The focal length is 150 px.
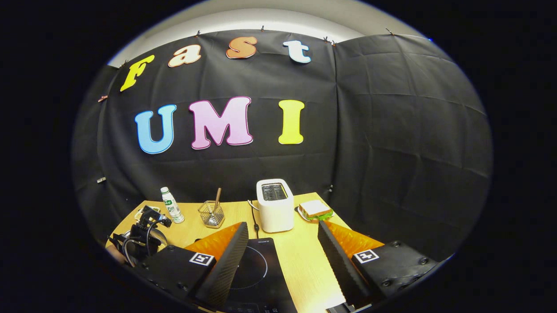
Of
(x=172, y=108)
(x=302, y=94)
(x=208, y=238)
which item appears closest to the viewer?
(x=208, y=238)

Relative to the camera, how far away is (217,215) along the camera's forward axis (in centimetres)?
51.9

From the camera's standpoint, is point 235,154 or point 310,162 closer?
point 235,154

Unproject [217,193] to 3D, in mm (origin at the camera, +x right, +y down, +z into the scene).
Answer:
(-273, 186, 579)

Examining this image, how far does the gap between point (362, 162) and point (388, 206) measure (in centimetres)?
37.1

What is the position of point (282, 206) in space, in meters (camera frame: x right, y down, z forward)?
(0.014, 0.190, 0.447)

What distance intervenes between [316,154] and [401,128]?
607mm

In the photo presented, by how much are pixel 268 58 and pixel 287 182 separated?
1007 mm

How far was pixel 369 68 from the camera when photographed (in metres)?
0.649

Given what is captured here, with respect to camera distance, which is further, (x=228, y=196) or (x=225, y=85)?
(x=228, y=196)

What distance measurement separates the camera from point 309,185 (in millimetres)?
1014

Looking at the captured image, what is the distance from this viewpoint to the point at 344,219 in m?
0.946

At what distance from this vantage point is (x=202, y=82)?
69.2 cm

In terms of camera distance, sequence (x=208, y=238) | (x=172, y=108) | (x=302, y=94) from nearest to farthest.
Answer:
(x=208, y=238), (x=172, y=108), (x=302, y=94)

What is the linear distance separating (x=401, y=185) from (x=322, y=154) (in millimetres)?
602

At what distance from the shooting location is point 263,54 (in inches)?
29.98

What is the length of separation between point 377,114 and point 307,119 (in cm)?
47.0

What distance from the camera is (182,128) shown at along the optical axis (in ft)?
2.345

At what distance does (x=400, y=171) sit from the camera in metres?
0.575

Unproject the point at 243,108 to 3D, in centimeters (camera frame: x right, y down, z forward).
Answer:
(-21.3, -33.0, 79.9)

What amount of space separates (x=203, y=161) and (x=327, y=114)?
91.3cm

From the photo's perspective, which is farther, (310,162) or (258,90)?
(310,162)

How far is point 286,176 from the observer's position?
95.0 cm
